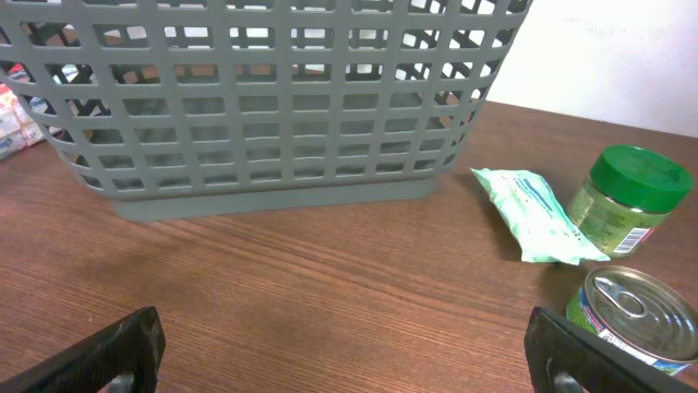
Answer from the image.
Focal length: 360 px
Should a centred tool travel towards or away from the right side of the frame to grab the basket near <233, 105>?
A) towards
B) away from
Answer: B)
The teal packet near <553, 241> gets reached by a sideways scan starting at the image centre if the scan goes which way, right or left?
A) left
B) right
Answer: B)
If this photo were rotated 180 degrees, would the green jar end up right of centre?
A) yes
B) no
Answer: B)
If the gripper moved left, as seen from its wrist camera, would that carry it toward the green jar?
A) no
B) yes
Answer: A)
